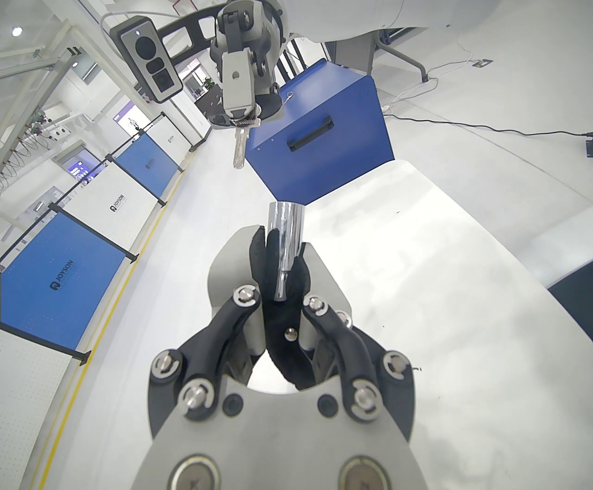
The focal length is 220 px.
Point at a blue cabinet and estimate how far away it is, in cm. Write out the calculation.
Pixel: (324, 131)
Edge pixels: (251, 164), (377, 98)
Size in the image = √((377 - 251)² + (164 - 98)²) = 142 px
Actual size ≈ 40.3 cm
Distance from the camera = focal length · actual size / size in the image = 220 · 40.3 / 142 = 62.4 cm
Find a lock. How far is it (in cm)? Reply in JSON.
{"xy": [285, 241], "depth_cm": 10.9}
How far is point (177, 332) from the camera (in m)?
1.677
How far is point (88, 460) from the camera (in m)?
1.346
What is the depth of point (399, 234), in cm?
47.1
